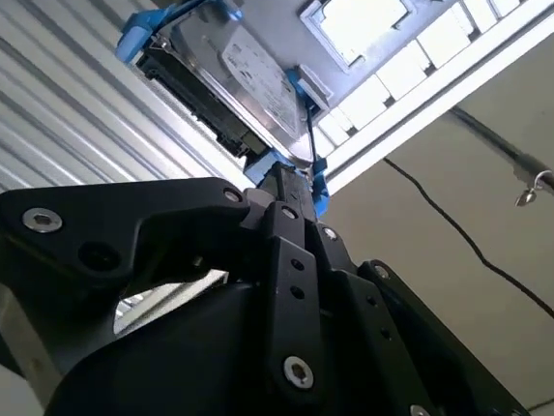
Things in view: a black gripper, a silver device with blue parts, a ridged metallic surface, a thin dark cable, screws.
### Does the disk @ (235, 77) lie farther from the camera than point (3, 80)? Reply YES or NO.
NO

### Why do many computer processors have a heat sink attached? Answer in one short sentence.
It draws heat away from the processor so that it doesn't overheat.

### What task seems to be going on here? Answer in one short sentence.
A gripper seems to be handling a silver device with blue plastic parts.

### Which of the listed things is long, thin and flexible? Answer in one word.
Cable

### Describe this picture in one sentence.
A black robotic gripper reaches towards a silver metal device with blue plastic parts, beside a ridged metallic surface.

